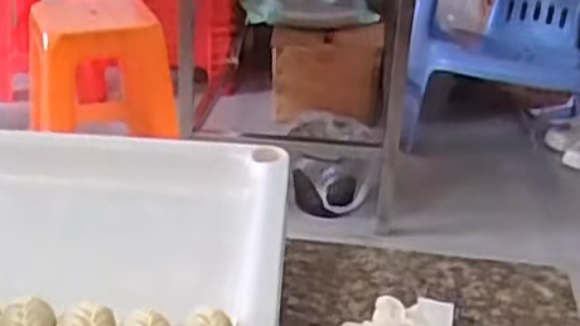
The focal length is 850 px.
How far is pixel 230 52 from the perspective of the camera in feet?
8.31

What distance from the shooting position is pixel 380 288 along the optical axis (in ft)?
1.85

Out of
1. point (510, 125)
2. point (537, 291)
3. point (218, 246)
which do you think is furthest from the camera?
point (510, 125)

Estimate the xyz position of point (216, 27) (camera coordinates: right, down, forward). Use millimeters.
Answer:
(-212, -390, 2437)

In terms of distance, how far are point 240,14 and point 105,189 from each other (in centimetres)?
195.8

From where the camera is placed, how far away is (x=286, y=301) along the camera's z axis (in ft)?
1.79

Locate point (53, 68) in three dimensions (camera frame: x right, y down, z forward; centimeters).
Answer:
(-50.7, -20.3, 180.0)

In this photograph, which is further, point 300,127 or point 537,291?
point 300,127

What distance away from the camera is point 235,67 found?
2599 millimetres

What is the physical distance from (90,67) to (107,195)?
1.94 m

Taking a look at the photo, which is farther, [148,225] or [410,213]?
[410,213]

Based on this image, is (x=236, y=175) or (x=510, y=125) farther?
(x=510, y=125)

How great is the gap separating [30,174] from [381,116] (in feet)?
6.57

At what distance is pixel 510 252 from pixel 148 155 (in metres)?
1.58

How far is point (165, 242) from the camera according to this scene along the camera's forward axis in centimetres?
50.9

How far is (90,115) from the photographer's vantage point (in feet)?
7.27

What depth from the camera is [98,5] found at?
201.7 cm

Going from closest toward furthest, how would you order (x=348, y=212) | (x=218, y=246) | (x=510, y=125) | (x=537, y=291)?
(x=218, y=246)
(x=537, y=291)
(x=348, y=212)
(x=510, y=125)

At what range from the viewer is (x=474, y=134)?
2479 mm

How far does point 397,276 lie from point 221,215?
13.1cm

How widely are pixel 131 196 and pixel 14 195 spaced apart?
7.5 cm

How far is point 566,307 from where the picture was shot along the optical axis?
0.55 meters

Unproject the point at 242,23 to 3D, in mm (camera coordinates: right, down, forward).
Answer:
(-138, -405, 2466)
